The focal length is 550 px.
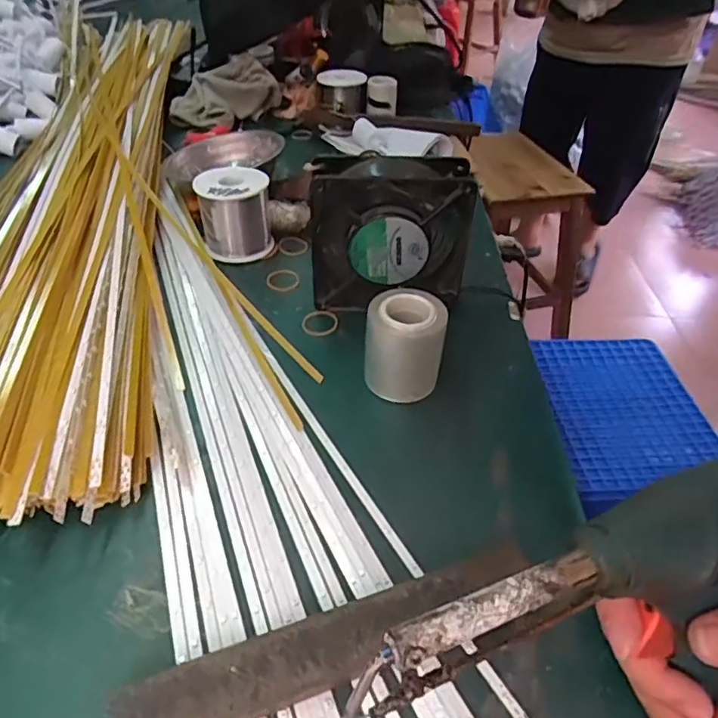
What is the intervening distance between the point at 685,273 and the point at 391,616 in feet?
7.326

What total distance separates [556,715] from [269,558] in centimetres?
15.9

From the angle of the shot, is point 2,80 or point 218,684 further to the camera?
point 2,80

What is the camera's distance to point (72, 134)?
1.899ft

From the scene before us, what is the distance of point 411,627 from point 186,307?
0.347 meters

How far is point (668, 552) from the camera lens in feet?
0.685

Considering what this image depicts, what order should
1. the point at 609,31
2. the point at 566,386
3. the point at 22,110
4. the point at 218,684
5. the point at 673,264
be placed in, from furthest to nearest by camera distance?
the point at 673,264 → the point at 609,31 → the point at 566,386 → the point at 22,110 → the point at 218,684

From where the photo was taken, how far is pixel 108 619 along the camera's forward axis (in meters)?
0.279

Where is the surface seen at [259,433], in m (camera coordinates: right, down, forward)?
(-0.066, 0.049, 0.368)

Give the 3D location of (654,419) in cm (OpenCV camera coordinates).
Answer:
(55.6, 11.3, 104.1)

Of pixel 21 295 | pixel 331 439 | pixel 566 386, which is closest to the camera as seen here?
pixel 331 439

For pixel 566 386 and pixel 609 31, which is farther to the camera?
pixel 609 31

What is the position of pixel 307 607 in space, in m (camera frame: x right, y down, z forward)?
(-0.027, 0.128, 0.286)

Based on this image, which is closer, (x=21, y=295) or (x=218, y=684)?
(x=218, y=684)

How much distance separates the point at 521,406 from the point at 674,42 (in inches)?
54.02

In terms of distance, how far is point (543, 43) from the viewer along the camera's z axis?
4.972 ft

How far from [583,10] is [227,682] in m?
1.514

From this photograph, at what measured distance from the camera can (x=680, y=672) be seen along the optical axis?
9.58 inches

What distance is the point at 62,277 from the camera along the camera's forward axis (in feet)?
1.431

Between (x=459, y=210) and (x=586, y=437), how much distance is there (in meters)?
0.735

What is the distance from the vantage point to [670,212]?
2.239 m

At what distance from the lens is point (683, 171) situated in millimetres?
2296

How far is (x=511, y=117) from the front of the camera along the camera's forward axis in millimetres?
2050
